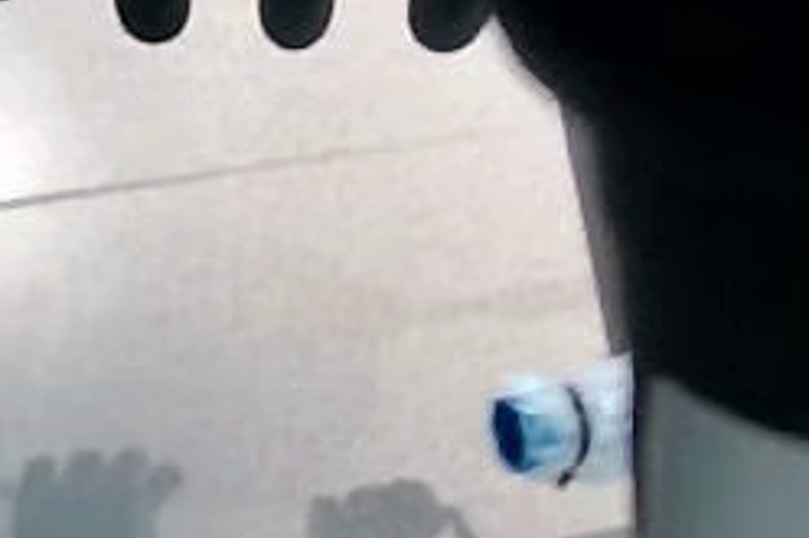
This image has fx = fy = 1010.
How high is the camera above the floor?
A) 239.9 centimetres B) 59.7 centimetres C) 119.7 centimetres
B)
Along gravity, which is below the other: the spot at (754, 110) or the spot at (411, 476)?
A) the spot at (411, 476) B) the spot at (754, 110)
A)
